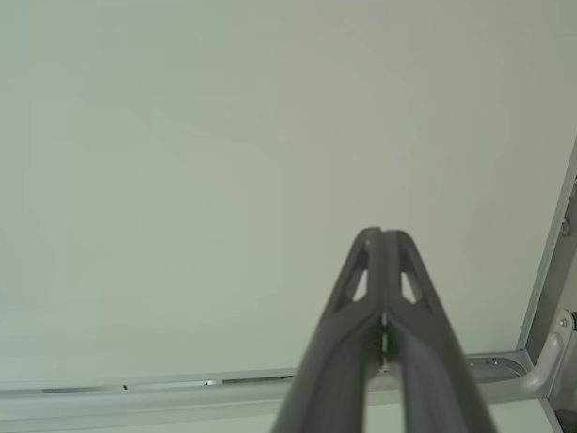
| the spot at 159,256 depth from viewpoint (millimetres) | 828 |
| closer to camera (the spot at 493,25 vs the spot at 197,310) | spot at 493,25 |
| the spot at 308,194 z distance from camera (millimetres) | 756 |
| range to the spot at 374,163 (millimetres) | 721 |
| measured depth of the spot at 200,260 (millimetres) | 831 |
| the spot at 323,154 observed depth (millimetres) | 718 |
